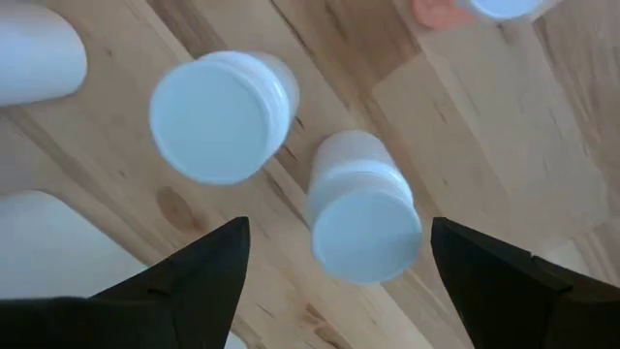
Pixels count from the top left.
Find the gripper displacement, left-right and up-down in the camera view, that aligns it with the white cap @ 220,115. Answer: 37mm left / 41mm up.
